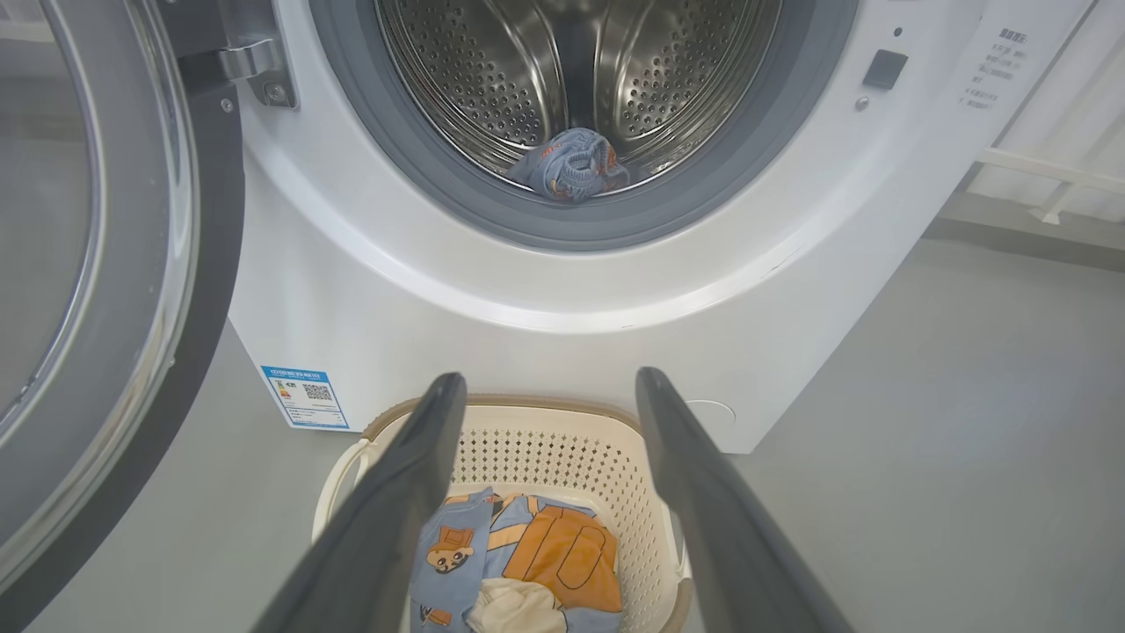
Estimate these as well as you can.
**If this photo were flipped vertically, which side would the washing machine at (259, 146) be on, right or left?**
left

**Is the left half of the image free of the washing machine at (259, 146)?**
no

